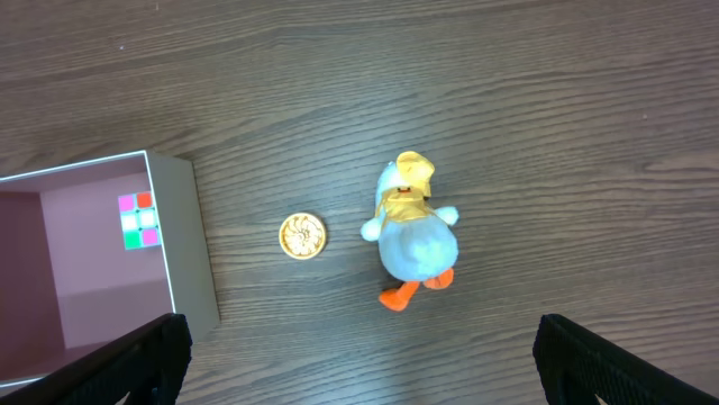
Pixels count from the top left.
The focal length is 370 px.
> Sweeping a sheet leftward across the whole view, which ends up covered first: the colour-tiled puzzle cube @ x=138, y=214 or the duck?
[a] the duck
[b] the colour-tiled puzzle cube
a
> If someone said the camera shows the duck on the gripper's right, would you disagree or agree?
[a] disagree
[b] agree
b
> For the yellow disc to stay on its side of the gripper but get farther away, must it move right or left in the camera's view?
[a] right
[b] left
b
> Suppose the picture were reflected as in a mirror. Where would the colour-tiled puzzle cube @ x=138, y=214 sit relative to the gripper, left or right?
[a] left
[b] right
b
